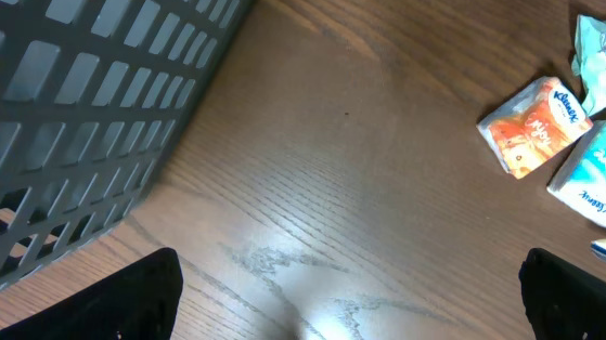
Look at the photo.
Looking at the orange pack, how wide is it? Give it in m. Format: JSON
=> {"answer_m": 0.074}
